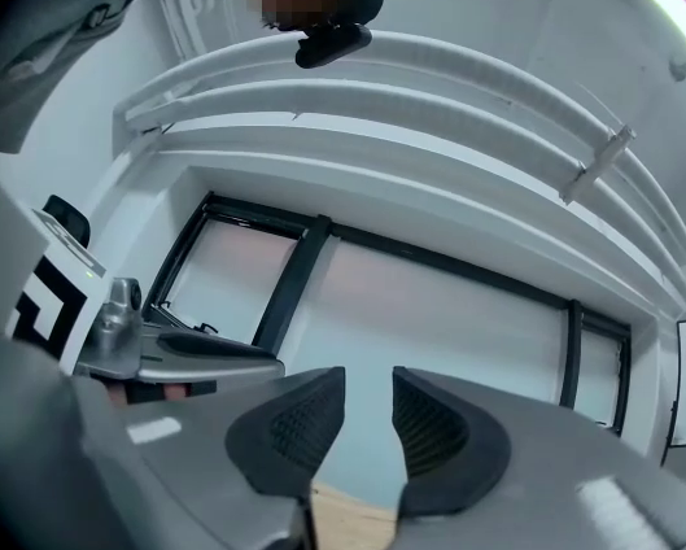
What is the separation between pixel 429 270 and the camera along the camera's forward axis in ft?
3.212

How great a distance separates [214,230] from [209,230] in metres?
0.047

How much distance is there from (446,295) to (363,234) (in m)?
0.549

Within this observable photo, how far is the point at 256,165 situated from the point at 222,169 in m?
0.226

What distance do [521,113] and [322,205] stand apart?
3.222ft

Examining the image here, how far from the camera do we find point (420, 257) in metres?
0.955

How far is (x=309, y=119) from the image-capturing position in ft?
2.403

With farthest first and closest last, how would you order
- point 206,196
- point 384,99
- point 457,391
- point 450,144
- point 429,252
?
1. point 206,196
2. point 429,252
3. point 450,144
4. point 384,99
5. point 457,391

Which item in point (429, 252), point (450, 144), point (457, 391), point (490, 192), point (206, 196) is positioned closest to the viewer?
point (457, 391)

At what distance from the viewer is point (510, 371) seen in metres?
0.754

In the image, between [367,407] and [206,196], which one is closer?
[367,407]

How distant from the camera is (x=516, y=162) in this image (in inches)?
19.60

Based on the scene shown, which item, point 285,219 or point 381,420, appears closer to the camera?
point 381,420

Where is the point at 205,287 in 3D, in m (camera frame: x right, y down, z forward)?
(-0.810, 0.074, 1.048)

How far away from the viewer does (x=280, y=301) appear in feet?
2.893

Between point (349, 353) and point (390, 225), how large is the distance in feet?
2.092

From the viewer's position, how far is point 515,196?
640 millimetres

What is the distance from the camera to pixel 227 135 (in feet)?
2.969

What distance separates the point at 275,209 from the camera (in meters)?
1.102

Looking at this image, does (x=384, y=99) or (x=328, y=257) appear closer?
(x=384, y=99)

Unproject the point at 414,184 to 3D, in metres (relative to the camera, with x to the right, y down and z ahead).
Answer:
(0.310, -0.403, 0.778)

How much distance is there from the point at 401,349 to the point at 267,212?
1.048 m

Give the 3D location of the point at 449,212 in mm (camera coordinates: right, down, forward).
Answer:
(427, -258, 695)
